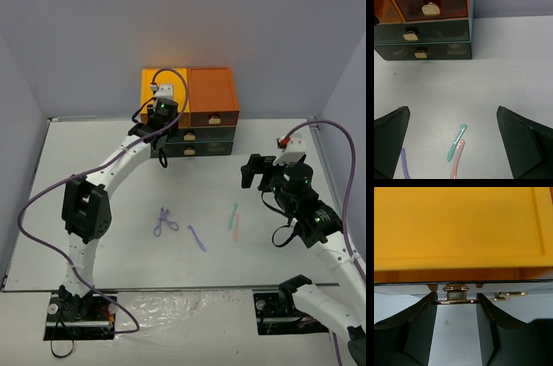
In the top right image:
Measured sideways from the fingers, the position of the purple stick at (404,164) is 0.126 meters to the left.
